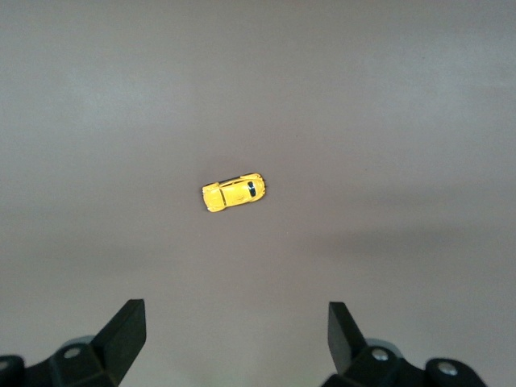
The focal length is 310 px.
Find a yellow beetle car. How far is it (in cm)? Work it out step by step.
Position in the image: (246, 189)
Edge pixels: (204, 200), (264, 183)
Span in pixels = √((264 − 204)² + (200 − 183)²) = 62 px
True span ≈ 10.5 cm
Depth = focal length × true span / span in pixels = 310 × 10.5 / 62 = 52.5 cm
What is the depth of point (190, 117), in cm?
52.3
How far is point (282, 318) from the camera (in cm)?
59.5
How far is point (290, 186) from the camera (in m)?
0.544
